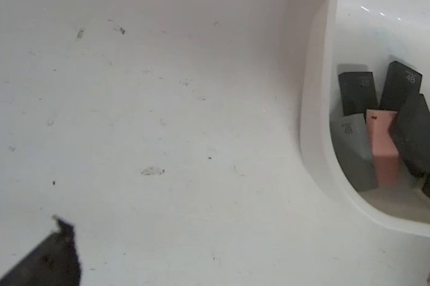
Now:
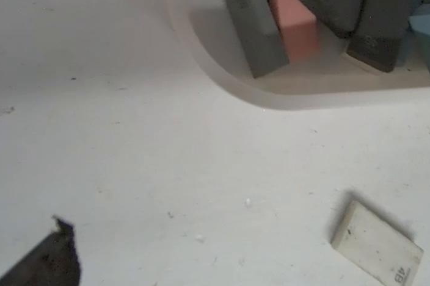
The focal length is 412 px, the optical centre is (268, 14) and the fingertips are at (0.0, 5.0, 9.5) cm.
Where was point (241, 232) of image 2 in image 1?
out of view
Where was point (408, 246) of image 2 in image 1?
out of view
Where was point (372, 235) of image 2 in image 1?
out of view
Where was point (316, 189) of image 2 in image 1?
out of view
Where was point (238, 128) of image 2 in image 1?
[324, 233]
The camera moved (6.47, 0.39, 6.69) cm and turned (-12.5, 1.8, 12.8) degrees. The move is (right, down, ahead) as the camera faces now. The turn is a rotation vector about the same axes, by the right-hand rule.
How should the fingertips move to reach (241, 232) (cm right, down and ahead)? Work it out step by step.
Same point in image 1: out of view, so can't triangulate
Depth by eye ≈ 20.7 cm
Right of the camera ≈ -1.4 cm
Down from the camera ≈ 10.3 cm
Offset = (right, down, depth) - fingertips = (-1.4, 10.3, 20.7) - (0.0, 5.0, 9.5) = (-1.4, 5.3, 11.2) cm
Would closing now pinch that exact spot? no
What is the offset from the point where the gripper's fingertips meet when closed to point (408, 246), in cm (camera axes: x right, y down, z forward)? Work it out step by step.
Same point in image 1: out of view, so can't triangulate
Depth by eye ≈ 21.7 cm
Right of the camera ≈ 7.4 cm
Down from the camera ≈ 11.5 cm
Offset = (right, down, depth) - fingertips = (7.4, 11.5, 21.7) - (0.0, 5.0, 9.5) = (7.4, 6.5, 12.2) cm
Would closing now pinch that exact spot? no
